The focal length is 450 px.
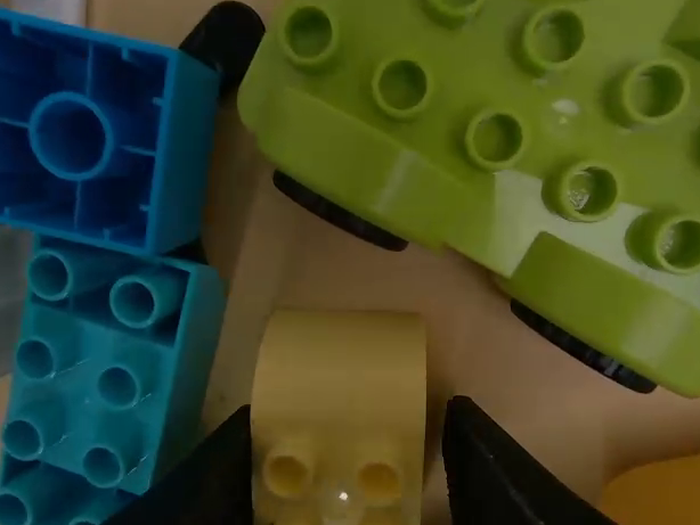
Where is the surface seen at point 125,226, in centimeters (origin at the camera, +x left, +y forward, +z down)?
(3.9, 7.8, -0.6)

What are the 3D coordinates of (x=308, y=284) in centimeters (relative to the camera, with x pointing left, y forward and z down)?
(0.9, 9.9, 0.5)

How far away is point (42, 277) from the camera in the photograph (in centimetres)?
8.2

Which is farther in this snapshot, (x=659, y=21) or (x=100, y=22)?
(x=100, y=22)

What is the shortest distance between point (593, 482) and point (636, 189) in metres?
0.07

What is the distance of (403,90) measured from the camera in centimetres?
7.1

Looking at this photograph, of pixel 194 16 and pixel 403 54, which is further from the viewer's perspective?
pixel 194 16

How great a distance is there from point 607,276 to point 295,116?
5.2 cm

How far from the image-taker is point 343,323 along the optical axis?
0.298 ft

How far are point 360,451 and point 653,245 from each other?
0.194 ft

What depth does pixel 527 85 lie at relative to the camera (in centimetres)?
7.0

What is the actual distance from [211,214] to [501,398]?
7.6 cm

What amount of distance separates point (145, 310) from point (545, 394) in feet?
0.28

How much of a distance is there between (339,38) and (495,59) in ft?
0.08

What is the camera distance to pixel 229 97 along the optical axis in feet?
0.31

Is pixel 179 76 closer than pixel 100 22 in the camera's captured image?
Yes

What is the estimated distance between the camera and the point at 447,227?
0.07m

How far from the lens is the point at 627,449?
9.5cm

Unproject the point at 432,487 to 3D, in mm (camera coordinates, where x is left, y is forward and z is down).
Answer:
(-19, 103, 53)

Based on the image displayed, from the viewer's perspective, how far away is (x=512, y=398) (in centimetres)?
9.7

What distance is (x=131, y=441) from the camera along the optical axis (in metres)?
0.09
